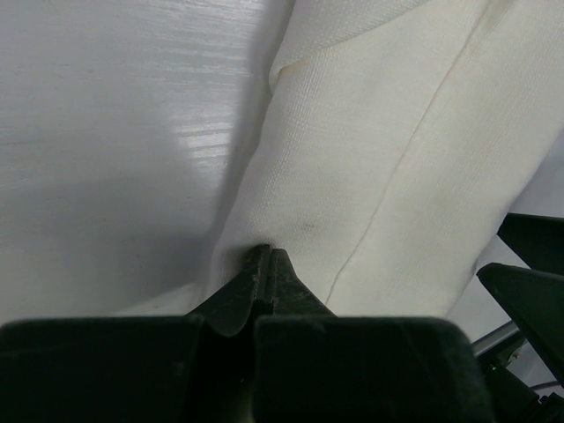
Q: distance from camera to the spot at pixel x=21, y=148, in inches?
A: 3.6 in
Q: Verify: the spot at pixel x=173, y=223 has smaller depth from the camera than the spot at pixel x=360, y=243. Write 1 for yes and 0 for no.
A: 1
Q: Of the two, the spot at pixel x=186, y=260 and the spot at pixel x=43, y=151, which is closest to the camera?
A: the spot at pixel x=43, y=151
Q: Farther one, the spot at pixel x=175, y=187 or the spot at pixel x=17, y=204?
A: the spot at pixel x=175, y=187
